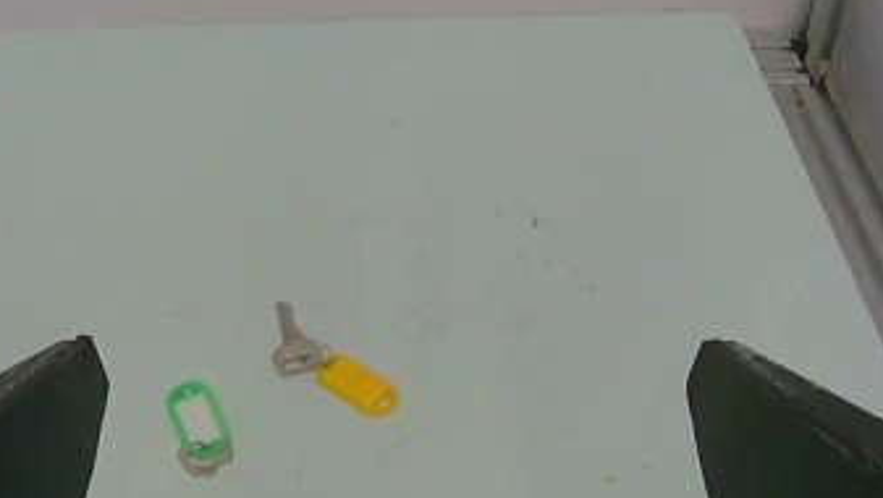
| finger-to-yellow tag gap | 36.3 cm |
